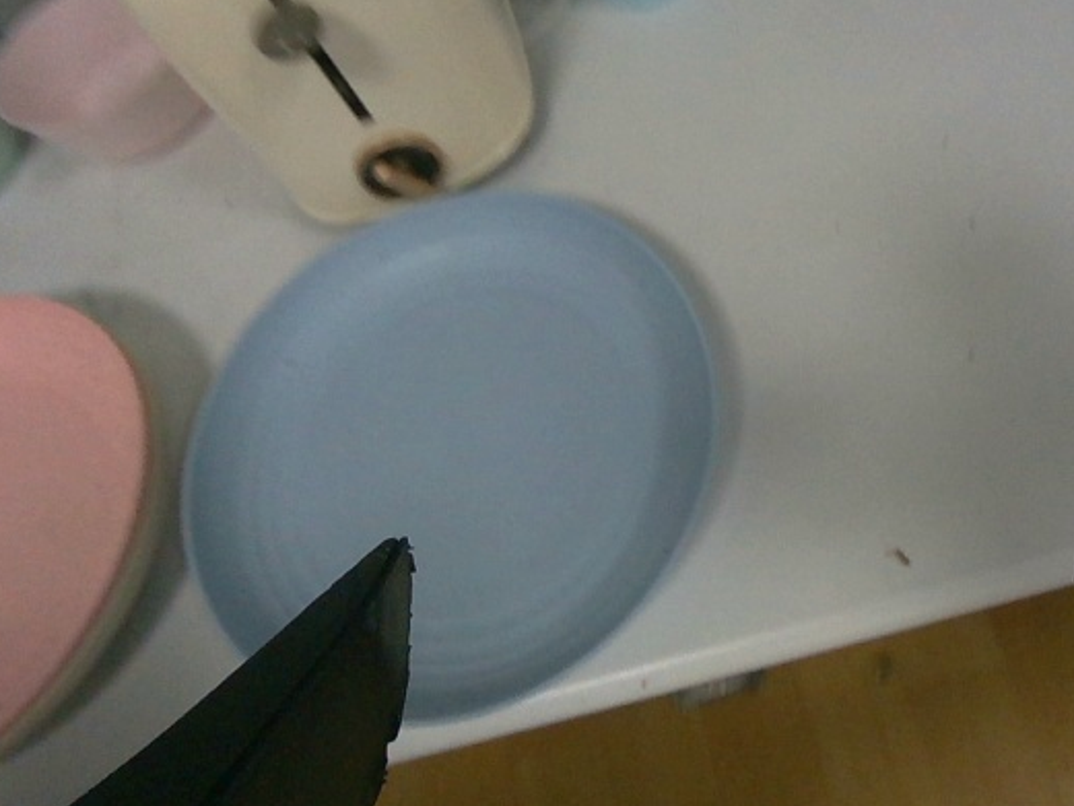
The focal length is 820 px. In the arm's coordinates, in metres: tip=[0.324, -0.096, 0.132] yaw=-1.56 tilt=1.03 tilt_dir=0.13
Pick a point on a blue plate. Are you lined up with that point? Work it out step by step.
Blue plate: pixel (460, 433)
Going straight down, the gripper lands at: (783, 710)
Offset right in the image ≈ -0.126 m
Offset up in the image ≈ 0.107 m
Image right, in the arm's axes = (cos(yaw), sin(yaw)) = (cos(-1.56), sin(-1.56)) = (0.011, -1.000)
Image up, in the arm's axes = (-sin(yaw), cos(yaw)) = (1.000, 0.011)
Move = offset right × image right + offset up × image up = -0.126 × (0.011, -1.000) + 0.107 × (1.000, 0.011) = (0.106, 0.127) m
Target = tip + move = (0.324, -0.096) + (0.106, 0.127) = (0.430, 0.031) m
Distance to move = √(0.106² + 0.127²) = 0.165 m
Lined up (within 0.02 m)? 0.165 ≥ 0.02, so no
